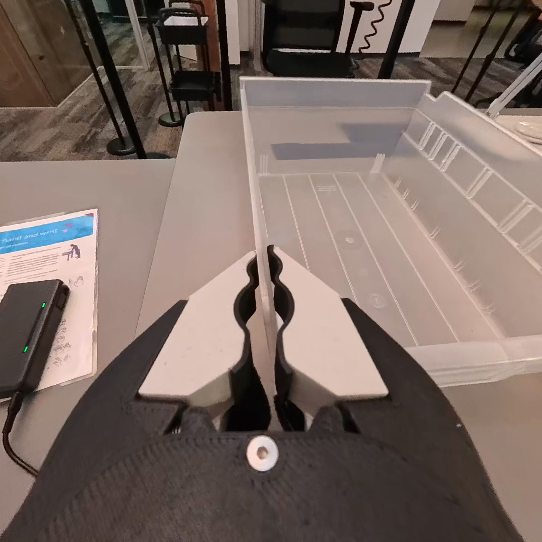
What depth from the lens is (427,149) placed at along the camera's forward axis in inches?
11.11

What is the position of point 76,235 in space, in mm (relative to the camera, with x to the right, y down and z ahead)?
(-291, -51, 371)

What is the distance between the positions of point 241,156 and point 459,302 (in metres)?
0.324

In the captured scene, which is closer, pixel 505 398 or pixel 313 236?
pixel 505 398

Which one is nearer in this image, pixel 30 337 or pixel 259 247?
pixel 259 247

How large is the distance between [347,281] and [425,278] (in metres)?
0.075

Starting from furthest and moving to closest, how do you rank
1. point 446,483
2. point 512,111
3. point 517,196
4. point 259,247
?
point 512,111 → point 517,196 → point 259,247 → point 446,483

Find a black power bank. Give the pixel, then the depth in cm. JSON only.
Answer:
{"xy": [11, 335], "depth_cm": 24.9}

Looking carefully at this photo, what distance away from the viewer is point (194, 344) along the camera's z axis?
0.075m

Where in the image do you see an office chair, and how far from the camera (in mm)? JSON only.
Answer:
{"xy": [305, 23], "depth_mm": 1678}

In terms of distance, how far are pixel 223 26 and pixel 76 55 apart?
95.24 inches

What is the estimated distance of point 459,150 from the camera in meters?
0.246

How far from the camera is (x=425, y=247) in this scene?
26.7cm

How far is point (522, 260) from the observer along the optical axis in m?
0.195

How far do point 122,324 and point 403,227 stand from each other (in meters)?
0.335

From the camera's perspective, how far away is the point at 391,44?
1608 mm

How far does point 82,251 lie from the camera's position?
353 mm

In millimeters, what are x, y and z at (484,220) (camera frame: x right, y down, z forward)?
(181, -42, 224)

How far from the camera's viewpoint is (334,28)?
171.3cm

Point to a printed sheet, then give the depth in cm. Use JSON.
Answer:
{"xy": [27, 253], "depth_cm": 34.6}
